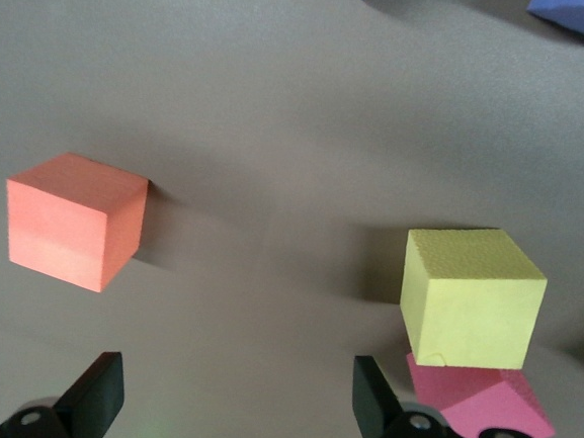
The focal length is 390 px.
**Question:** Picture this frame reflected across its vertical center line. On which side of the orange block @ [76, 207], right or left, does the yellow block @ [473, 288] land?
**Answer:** Left.

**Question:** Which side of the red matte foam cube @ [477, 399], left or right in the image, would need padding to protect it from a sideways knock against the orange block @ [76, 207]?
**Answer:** Left.

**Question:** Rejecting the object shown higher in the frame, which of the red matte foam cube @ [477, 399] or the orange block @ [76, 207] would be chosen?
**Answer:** The red matte foam cube.

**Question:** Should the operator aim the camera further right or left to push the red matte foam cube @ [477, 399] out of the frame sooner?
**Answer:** Left.

